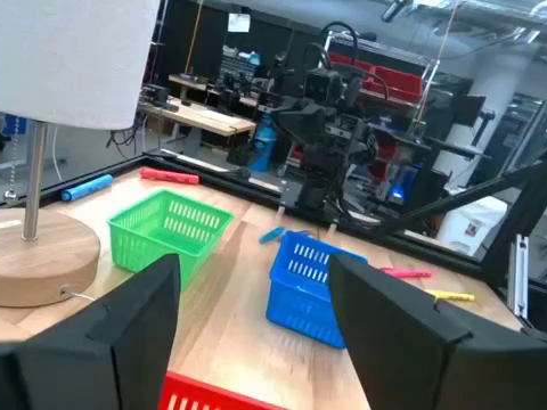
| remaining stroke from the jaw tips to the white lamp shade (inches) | 7.3 |
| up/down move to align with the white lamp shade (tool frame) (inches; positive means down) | -2.6 |
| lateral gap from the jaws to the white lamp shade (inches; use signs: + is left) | 5.6 |
